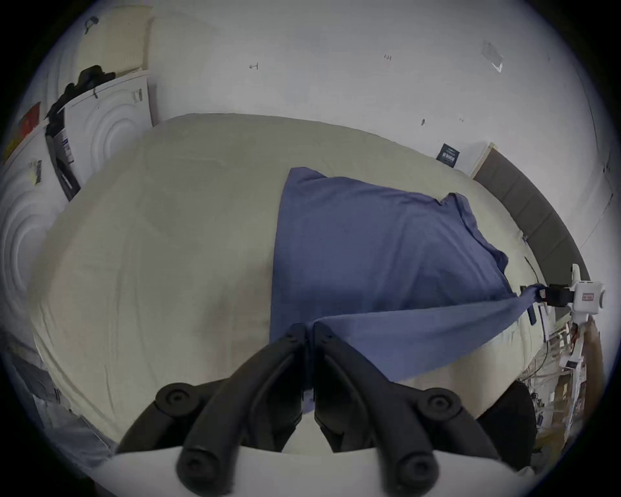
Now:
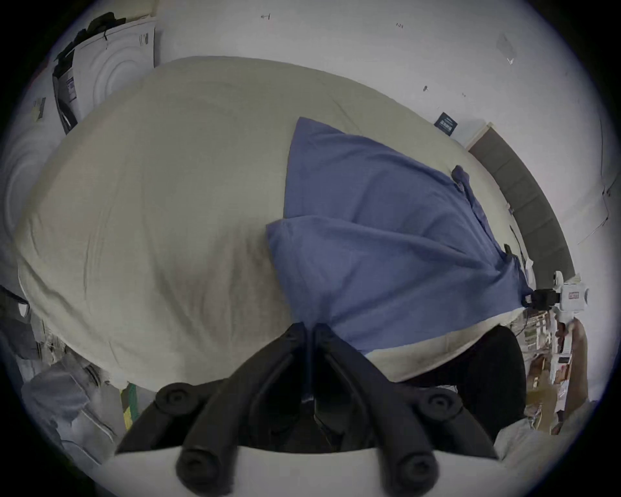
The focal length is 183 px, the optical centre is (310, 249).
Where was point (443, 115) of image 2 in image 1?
[445, 146]
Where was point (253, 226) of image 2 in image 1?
hidden
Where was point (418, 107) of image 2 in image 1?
[419, 144]
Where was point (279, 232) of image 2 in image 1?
hidden
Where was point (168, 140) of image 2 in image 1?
[155, 269]
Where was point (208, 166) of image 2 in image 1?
[199, 317]
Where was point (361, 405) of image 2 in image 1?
on the gripper
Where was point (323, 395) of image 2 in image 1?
on the gripper
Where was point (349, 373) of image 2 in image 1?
on the gripper
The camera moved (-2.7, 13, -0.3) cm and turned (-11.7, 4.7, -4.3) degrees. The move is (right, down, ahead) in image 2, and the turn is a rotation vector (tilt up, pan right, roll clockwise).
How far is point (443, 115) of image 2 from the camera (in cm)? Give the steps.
Same point in image 1: (445, 146)
Lens distortion: too large to triangulate
Depth ≈ 80.2 cm
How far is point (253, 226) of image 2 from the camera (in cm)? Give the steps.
Same point in image 1: hidden, so can't triangulate
Depth ≈ 16.9 cm
